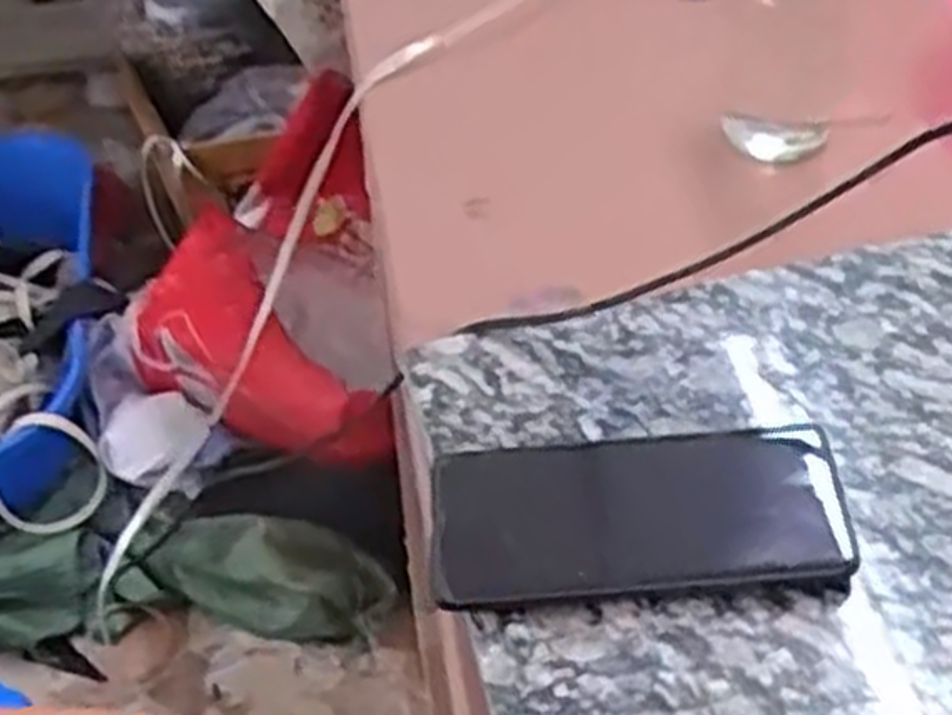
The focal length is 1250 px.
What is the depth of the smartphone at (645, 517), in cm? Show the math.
Edges: (432, 533), (846, 503)
Physical span across the view: about 16.5 cm
Span in the image = sqrt((846 - 432)^2 + (533 - 503)^2) = 415 px
Distance from the camera = focal length * physical span / span in the image = 1250 * 16.5 / 415 = 49.7 cm
